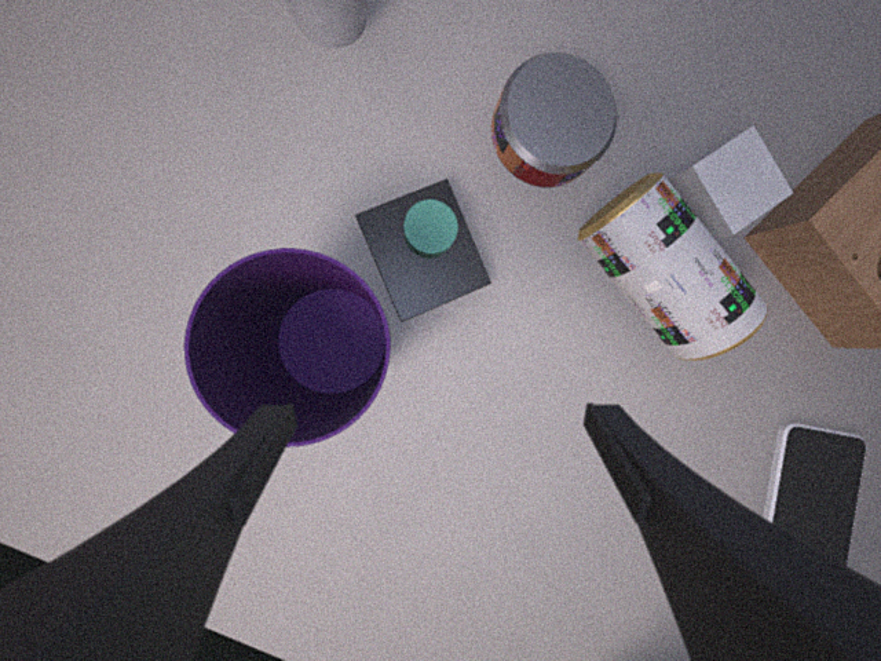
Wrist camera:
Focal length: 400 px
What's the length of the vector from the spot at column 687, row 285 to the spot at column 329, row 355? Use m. 0.24
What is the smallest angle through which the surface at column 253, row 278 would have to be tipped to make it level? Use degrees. 89
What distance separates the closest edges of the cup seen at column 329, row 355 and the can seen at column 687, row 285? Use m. 0.15
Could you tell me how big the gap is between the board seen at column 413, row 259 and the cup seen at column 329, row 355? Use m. 0.01
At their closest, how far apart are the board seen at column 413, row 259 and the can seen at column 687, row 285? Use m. 0.07
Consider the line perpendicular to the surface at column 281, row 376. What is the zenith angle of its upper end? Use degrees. 86
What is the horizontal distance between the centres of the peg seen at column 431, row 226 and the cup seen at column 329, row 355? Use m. 0.10
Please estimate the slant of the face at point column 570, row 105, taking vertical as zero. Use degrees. 90
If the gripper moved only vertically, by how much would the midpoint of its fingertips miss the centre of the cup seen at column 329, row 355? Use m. 0.06
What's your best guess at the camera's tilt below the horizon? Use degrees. 84
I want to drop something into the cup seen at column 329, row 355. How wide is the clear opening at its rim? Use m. 0.08
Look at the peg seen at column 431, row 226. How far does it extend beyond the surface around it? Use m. 0.02
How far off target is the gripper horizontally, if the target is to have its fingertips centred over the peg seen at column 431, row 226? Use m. 0.09
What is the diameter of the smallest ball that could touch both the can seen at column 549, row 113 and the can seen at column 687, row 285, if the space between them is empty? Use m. 0.03
